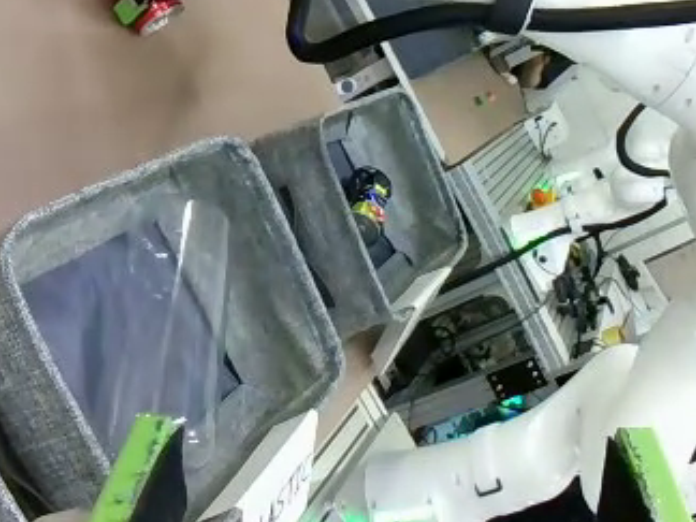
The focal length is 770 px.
In this picture, how far from the camera is the spot at pixel (29,269)?
=> 438 mm
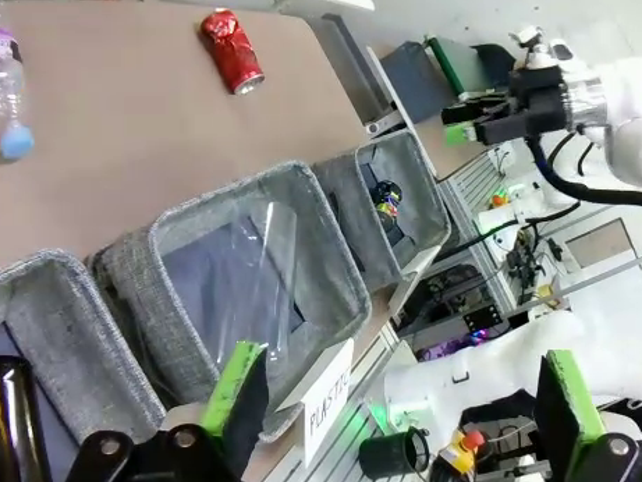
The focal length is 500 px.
In this picture, how far from the camera is the spot at pixel (522,346)?
=> 708 mm
